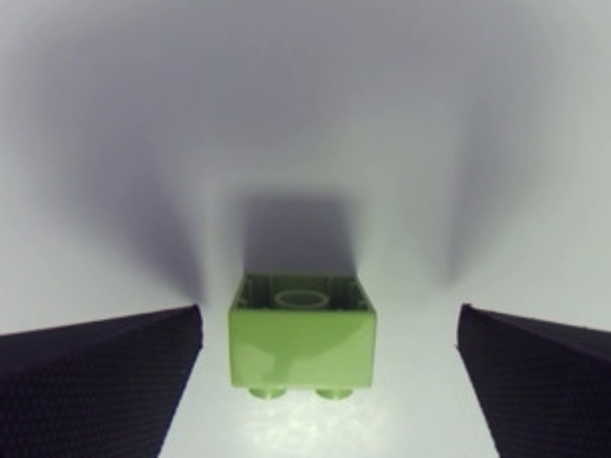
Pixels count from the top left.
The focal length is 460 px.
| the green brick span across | 31 mm |
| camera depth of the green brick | 93 mm |
